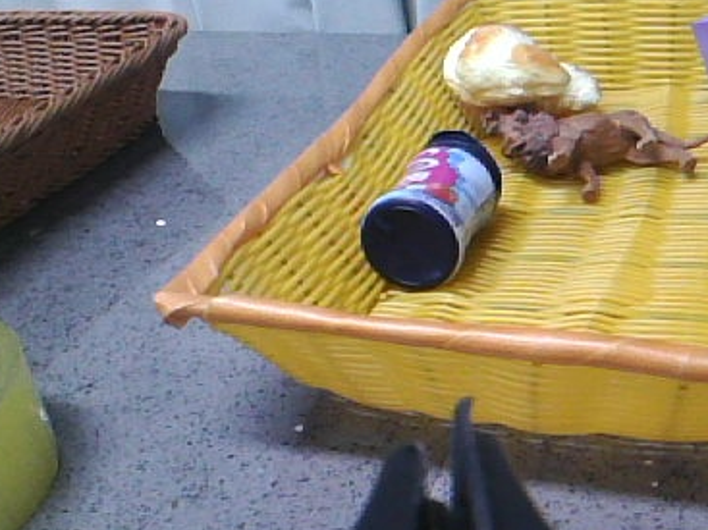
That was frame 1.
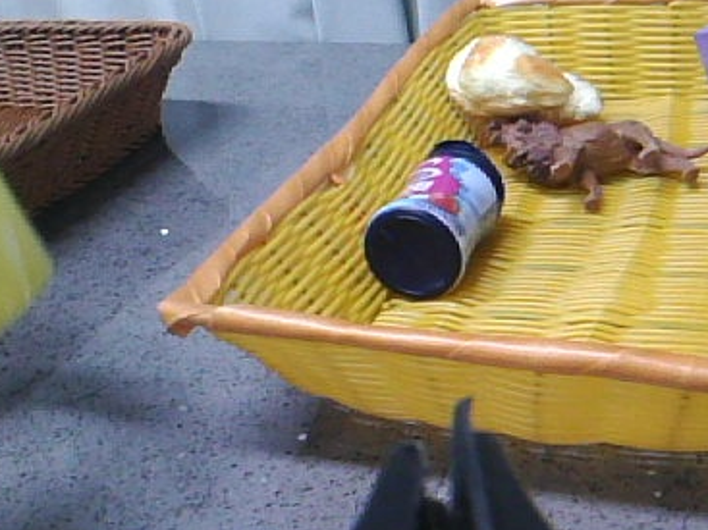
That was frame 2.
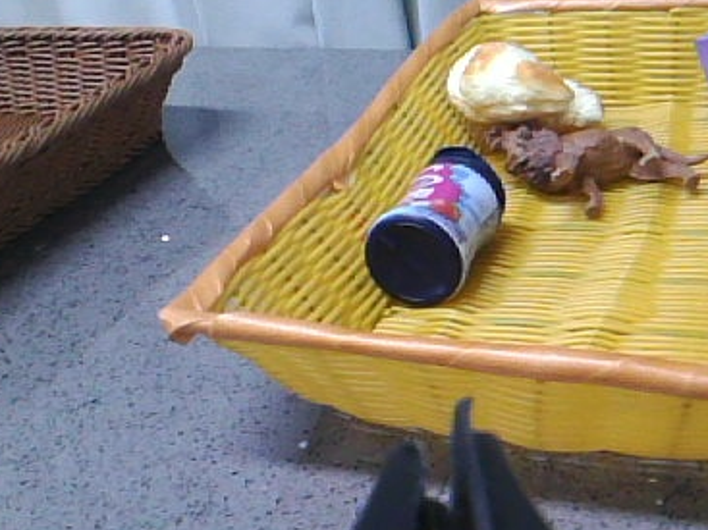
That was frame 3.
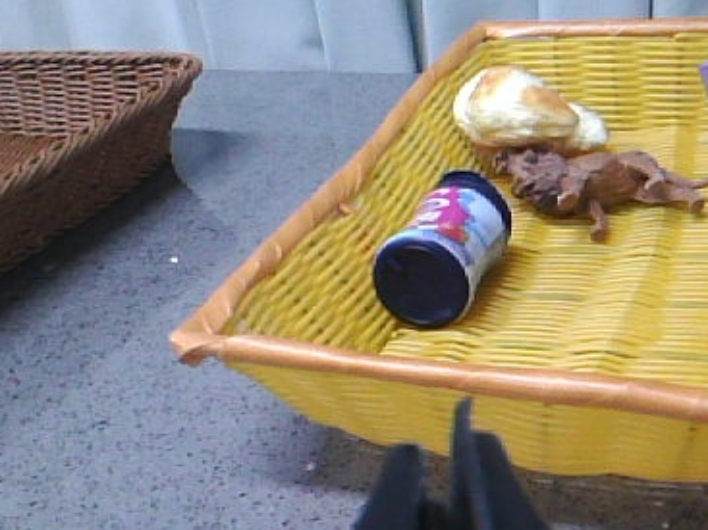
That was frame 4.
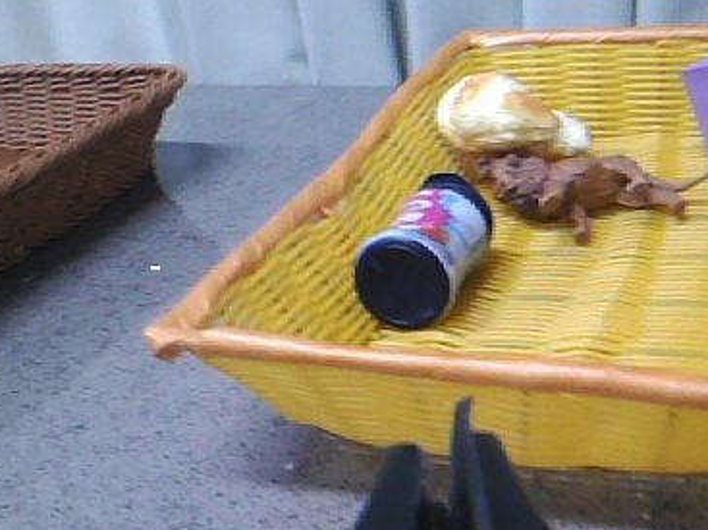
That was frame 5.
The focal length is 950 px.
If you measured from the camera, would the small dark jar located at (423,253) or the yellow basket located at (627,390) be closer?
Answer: The yellow basket
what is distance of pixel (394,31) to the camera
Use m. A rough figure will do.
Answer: 0.81 metres
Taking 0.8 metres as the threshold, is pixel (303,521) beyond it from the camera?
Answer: No
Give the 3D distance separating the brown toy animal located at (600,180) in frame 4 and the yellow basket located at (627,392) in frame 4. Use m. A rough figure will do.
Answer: 0.24 metres
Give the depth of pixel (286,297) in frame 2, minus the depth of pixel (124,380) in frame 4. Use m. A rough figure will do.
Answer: -0.06 metres
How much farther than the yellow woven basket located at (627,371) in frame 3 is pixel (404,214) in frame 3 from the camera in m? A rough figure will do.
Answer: 0.14 metres
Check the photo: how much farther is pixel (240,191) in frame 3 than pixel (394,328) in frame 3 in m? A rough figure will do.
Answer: 0.17 metres
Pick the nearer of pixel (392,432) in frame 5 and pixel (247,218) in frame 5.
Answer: Pixel (392,432) in frame 5
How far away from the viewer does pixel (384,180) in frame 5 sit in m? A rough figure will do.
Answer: 0.51 metres
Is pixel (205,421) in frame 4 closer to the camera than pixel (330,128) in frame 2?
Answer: Yes
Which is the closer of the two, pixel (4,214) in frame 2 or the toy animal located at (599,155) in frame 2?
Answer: Pixel (4,214) in frame 2
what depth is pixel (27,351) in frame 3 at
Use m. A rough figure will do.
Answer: 0.47 metres
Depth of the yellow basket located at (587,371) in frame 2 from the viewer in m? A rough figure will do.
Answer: 0.28 metres
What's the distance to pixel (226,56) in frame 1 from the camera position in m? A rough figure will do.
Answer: 0.80 metres
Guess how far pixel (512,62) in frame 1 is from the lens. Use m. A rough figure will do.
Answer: 0.50 metres
